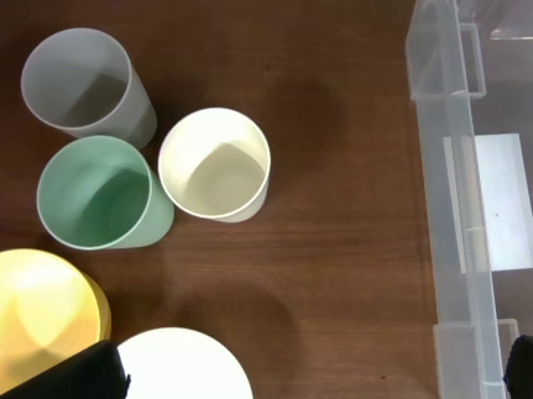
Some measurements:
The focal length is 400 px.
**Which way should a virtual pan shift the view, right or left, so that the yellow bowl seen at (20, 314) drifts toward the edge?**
right

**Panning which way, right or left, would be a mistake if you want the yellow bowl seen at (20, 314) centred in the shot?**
right

